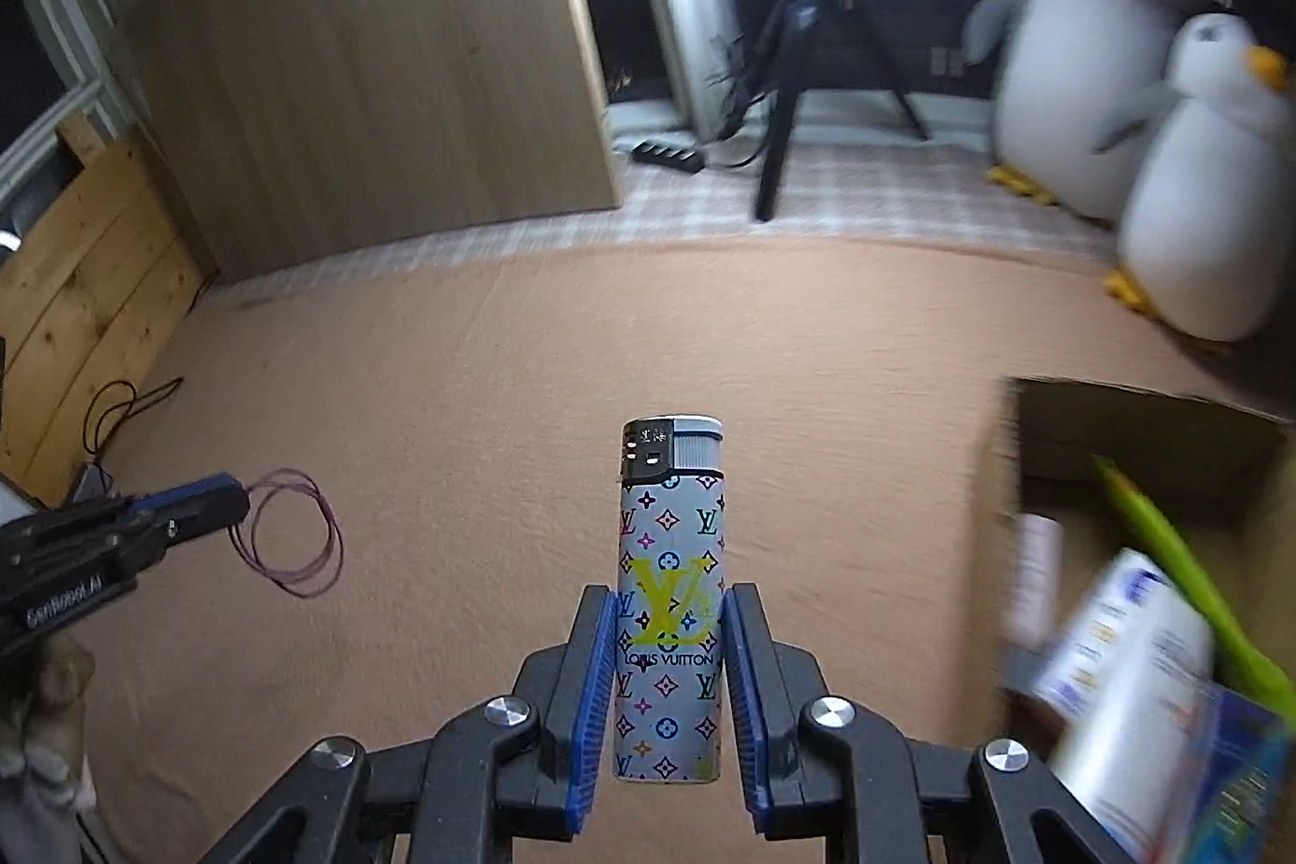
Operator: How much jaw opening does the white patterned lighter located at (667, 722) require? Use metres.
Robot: 0.020 metres.
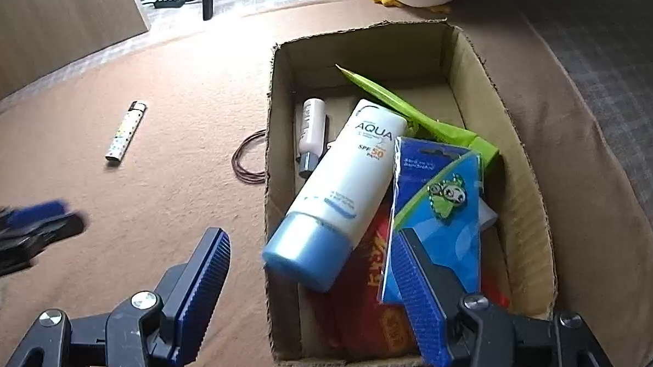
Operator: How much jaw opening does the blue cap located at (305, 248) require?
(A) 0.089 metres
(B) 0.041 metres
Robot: B
